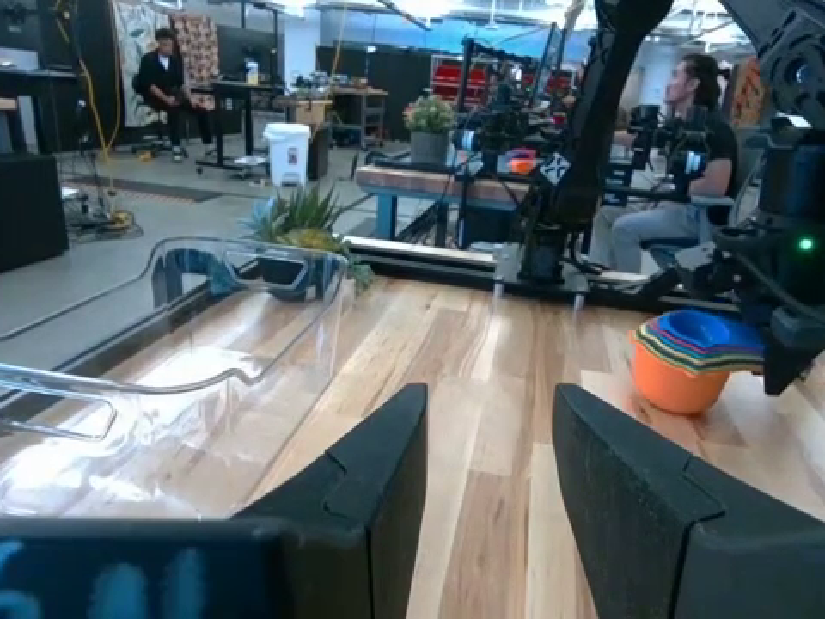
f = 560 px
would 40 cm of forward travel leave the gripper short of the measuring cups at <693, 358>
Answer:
no
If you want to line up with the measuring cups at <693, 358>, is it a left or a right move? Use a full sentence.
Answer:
The lateral correction needed for the measuring cups at <693, 358> is to the right.
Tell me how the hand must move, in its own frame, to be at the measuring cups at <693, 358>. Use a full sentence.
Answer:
Measured from the fingertips in the gripper's own frame, the measuring cups at <693, 358> lie 19.4 cm right, 13.8 cm down and 32.8 cm forward.
